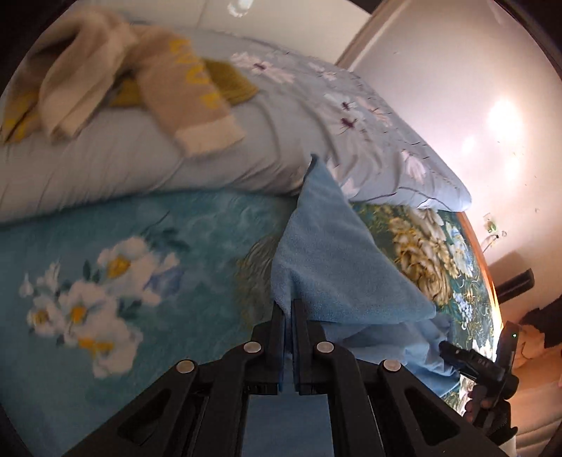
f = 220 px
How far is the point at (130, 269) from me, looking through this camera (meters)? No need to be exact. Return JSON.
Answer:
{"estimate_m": 0.19}
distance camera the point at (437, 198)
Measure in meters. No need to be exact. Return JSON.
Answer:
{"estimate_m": 0.45}
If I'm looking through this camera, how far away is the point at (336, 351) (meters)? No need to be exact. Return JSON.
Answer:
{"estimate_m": 0.07}
